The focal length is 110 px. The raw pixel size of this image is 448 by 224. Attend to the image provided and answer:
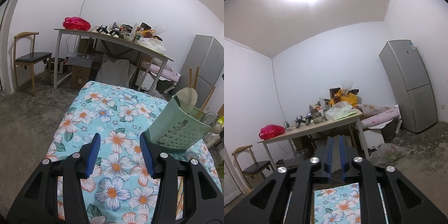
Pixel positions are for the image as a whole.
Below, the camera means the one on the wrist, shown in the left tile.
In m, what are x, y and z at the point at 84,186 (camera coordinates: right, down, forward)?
(-0.051, 0.132, 0.149)

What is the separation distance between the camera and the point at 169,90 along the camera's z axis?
84.47 inches

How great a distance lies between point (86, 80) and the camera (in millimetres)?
1228

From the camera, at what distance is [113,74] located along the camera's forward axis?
4.526 feet

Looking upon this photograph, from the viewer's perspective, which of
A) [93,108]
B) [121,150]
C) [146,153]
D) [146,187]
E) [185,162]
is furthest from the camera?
[93,108]

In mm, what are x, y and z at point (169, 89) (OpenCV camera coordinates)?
(1222, -481, 1993)

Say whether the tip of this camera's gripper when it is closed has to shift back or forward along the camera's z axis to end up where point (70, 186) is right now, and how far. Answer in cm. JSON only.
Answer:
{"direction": "back", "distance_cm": 8.3}

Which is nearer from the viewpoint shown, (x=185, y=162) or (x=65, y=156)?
(x=185, y=162)

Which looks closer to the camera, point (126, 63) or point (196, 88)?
point (126, 63)

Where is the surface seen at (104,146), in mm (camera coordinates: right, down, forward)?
(-17, 77, 229)

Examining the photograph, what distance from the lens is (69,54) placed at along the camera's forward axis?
1.623 m

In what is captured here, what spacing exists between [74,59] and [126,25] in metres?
1.293

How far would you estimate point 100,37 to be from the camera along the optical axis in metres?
0.771

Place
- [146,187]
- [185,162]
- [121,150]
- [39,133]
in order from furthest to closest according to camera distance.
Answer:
[39,133], [121,150], [146,187], [185,162]

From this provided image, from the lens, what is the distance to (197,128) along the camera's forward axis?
0.619 feet

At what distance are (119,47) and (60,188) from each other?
195.7 centimetres

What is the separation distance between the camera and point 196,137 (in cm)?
22.0

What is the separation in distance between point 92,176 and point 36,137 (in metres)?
0.737

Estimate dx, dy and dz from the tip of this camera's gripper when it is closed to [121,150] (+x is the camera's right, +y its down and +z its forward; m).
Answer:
(0.010, 0.055, 0.095)

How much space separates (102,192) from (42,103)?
3.557 feet

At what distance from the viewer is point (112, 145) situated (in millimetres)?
237

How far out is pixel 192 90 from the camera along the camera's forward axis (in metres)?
0.183

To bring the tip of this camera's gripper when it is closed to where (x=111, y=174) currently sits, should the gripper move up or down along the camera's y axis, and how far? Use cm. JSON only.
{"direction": "down", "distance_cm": 9.0}

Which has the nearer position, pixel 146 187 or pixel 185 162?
pixel 185 162

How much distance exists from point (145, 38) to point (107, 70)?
0.632 m

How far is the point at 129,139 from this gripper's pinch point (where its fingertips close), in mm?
142
